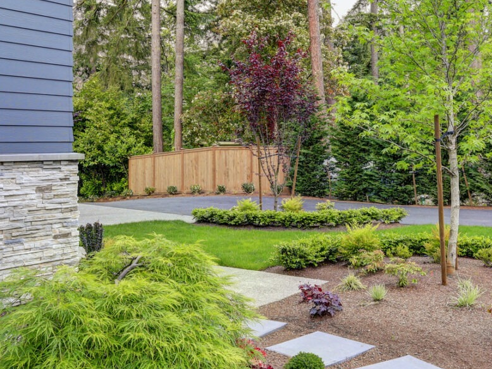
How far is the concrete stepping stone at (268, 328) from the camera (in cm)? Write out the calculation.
Endpoints: (248, 328), (286, 324)
Actual span ≈ 30.4 cm
Apparent span = sqrt((286 - 248)^2 + (328 - 324)^2) = 38 px
Focal length ≈ 530 px
Distance from the camera = focal length * actual span / apparent span = 530 * 30.4 / 38 = 424.0 cm
